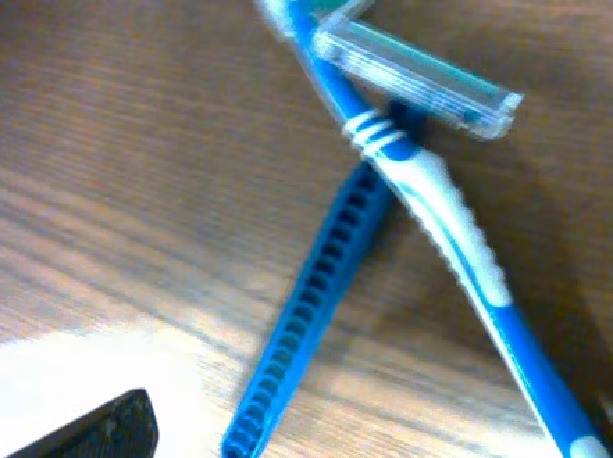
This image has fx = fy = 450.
Question: Would a 1 centimetre advance of the TCP along its approach vector fall short of the toothbrush seen at (410, 167)? Yes or no?
Answer: Yes.

